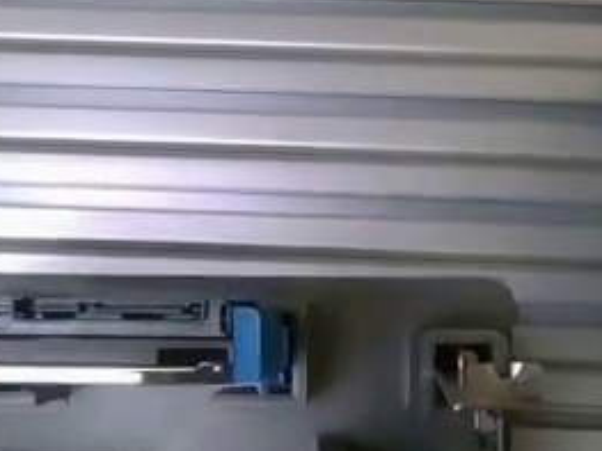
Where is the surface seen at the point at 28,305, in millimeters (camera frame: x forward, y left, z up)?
(199, 60, -18)

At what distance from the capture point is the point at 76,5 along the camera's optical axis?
14.46 inches

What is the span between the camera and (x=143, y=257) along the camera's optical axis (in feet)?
1.16

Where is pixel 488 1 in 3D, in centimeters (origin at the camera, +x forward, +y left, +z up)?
(36.3, -7.4, 8.8)

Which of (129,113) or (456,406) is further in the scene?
(129,113)

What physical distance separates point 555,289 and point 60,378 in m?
0.21

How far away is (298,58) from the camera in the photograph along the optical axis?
36.3 centimetres

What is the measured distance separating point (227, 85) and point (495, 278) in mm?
130

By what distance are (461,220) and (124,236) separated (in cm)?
13.2

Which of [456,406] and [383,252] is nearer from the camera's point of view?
[456,406]

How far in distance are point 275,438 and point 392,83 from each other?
146 mm

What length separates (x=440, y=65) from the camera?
36.1cm

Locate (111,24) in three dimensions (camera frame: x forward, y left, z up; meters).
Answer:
(0.366, 0.075, 0.080)

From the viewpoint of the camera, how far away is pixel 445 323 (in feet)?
1.13

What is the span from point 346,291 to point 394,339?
26 millimetres

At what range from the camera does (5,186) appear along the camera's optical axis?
360 mm

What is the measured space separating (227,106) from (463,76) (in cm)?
9.4

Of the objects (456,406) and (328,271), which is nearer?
(456,406)

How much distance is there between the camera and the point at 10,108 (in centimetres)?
36.3

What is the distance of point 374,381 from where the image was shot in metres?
0.34

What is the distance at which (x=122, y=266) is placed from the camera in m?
0.35
